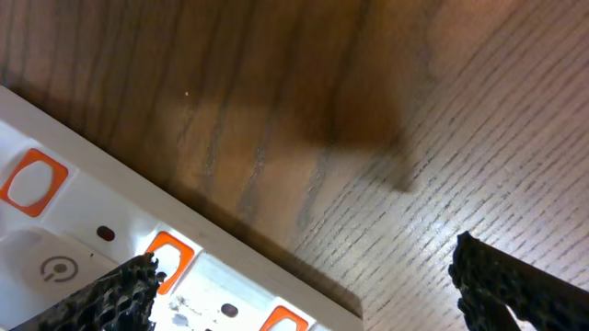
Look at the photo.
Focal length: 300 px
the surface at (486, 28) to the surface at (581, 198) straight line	0.073 metres
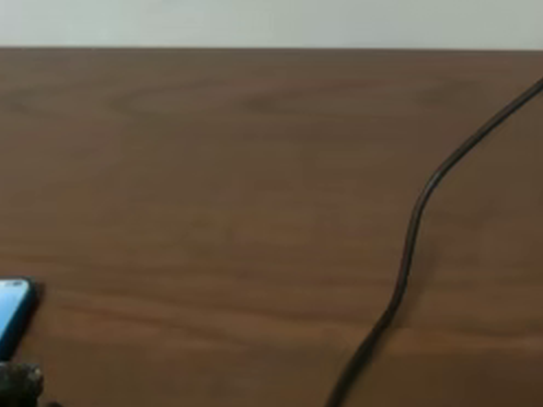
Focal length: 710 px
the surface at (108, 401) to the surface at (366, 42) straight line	0.386 metres
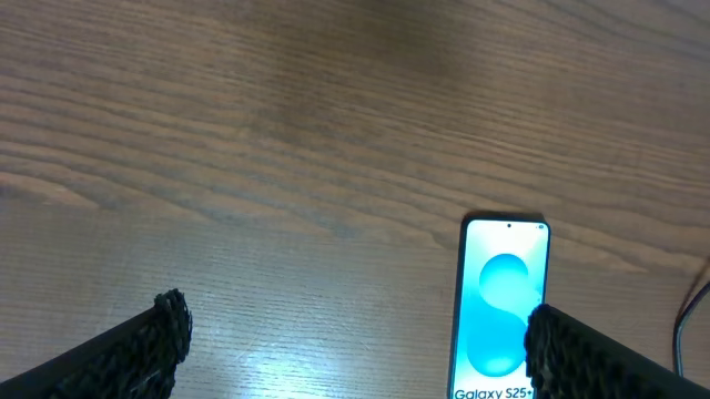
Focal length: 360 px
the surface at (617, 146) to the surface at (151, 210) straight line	0.379 metres
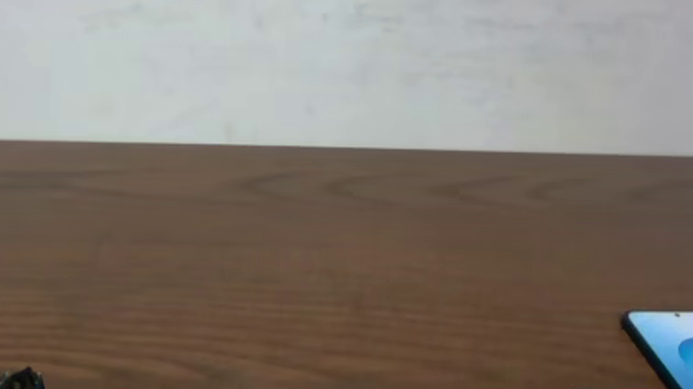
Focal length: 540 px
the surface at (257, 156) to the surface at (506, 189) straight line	0.261 metres
